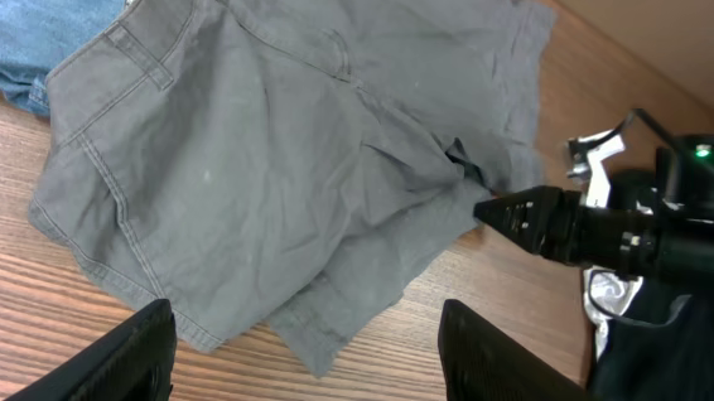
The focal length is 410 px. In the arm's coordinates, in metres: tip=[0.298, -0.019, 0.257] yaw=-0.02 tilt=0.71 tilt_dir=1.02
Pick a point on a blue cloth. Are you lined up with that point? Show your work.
Blue cloth: at (9, 4)
Spot straight below the gripper: (183, 257)
Gap right in the image ≈ -0.121 m
Gap up in the image ≈ 0.166 m
Image right, in the arm's axes = (cos(yaw), sin(yaw)) = (cos(-0.02), sin(-0.02)) = (1.000, -0.020)
Image up, in the arm's axes = (-sin(yaw), cos(yaw)) = (0.020, 1.000)
Move = gap right * image right + gap up * image up = -0.121 * (1.000, -0.020) + 0.166 * (0.020, 1.000) = (-0.118, 0.168) m
New position = tip + move = (0.298, -0.019) + (-0.118, 0.168) = (0.180, 0.149) m
Distance to move = sqrt((-0.118)^2 + 0.168^2) = 0.205 m
Lined up (within 0.02 m)? 0.205 >= 0.02, so no
